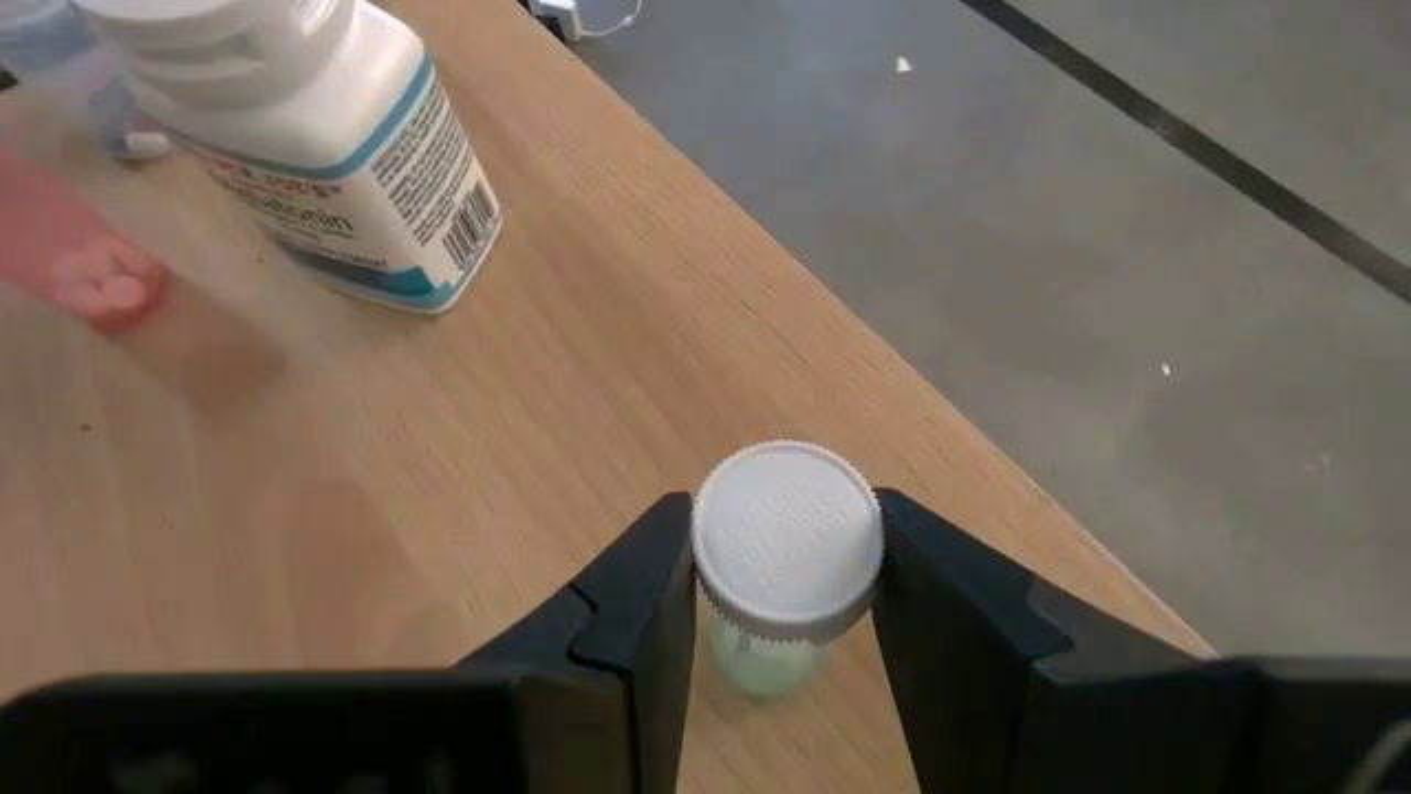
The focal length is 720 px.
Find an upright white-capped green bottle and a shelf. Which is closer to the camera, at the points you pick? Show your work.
Upright white-capped green bottle: pixel (788, 548), depth ≈ 9.3 cm
Shelf: pixel (444, 444), depth ≈ 16.6 cm
Depths: 9.3 < 16.6
Closer to the camera: upright white-capped green bottle
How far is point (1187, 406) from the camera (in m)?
1.230
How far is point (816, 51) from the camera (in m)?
1.545
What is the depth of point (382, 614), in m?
0.152
